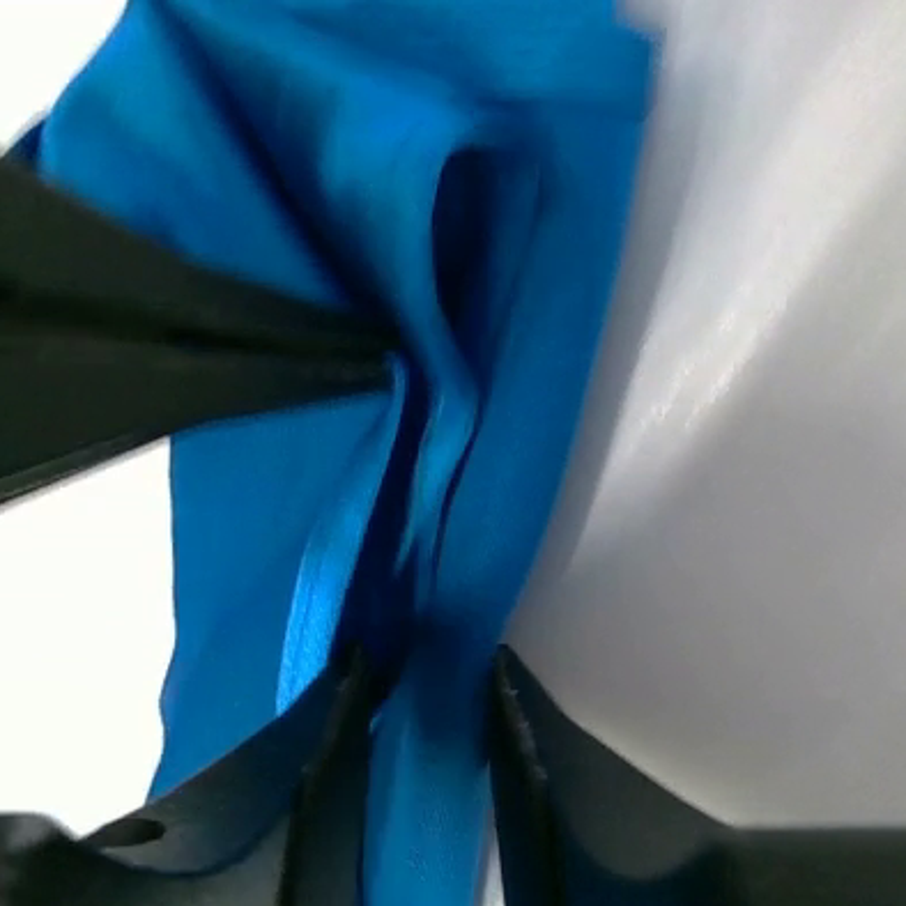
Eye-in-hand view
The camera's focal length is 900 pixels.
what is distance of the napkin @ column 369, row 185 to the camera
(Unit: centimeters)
11.4
